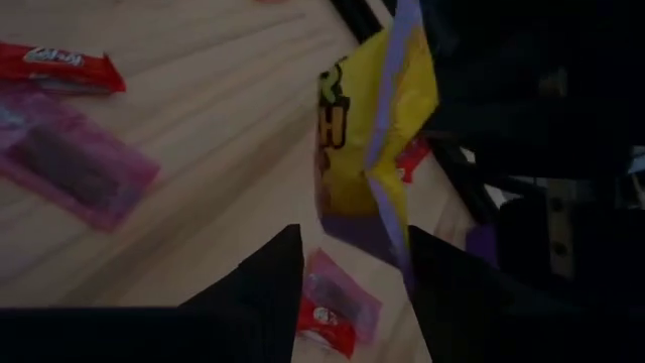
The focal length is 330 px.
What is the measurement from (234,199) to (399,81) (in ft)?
0.85

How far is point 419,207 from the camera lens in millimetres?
531

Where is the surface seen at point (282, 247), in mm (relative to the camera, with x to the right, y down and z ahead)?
(-11, 16, 85)

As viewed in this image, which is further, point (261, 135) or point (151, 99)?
point (261, 135)

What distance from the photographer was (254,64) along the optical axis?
0.39 metres

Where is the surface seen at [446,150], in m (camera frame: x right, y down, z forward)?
(0.231, -0.064, 0.615)

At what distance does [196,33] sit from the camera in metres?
0.35

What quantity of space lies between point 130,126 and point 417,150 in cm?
44.5

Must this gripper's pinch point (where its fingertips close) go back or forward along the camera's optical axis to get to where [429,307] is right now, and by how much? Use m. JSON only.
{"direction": "back", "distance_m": 0.027}

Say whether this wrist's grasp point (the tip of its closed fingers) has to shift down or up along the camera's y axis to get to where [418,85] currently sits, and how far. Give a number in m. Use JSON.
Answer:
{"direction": "up", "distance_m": 0.045}

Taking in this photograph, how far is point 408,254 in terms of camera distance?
92 mm

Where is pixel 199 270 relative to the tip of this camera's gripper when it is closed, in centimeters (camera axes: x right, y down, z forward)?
(-11.6, 5.3, 16.4)

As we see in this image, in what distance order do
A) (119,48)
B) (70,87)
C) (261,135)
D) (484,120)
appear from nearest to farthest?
(484,120) < (70,87) < (119,48) < (261,135)

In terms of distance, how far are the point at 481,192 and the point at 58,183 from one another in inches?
25.92

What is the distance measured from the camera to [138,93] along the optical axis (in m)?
0.28

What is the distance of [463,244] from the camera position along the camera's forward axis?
59.0 centimetres

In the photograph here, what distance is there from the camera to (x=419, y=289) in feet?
0.29

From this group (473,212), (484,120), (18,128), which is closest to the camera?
(484,120)

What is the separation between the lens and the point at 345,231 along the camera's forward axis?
3.92 inches

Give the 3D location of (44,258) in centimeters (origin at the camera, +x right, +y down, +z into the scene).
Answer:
(-18.3, 4.8, 21.1)

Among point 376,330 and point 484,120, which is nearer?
point 484,120

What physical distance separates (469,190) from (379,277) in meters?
0.32

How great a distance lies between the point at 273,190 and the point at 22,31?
0.23 metres

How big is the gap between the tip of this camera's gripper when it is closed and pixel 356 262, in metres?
0.30

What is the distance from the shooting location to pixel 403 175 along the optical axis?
505 mm

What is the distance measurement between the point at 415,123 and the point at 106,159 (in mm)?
255

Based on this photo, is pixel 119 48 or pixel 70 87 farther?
pixel 119 48
